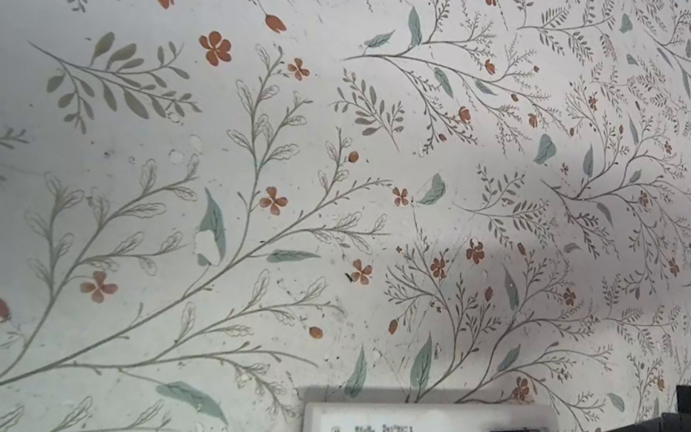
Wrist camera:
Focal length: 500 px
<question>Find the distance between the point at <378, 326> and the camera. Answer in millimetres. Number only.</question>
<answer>289</answer>
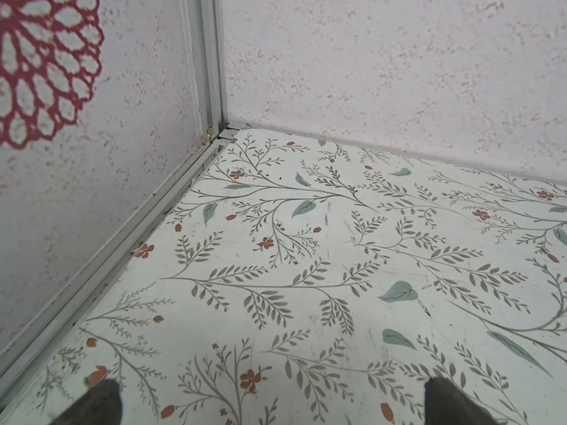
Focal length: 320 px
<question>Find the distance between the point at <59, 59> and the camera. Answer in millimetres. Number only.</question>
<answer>258</answer>
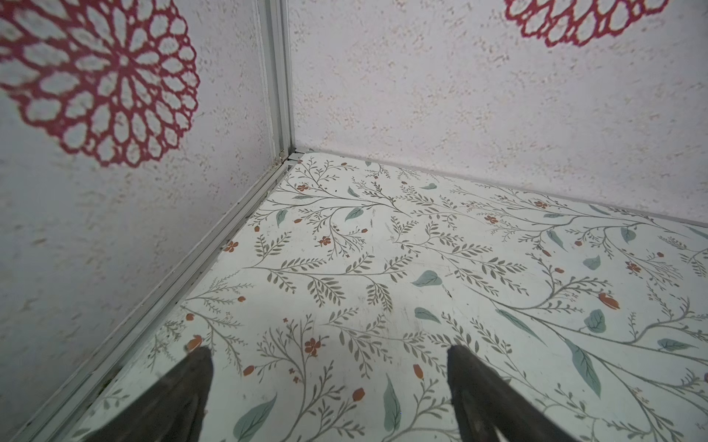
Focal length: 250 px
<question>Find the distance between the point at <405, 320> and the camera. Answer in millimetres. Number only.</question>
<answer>225</answer>
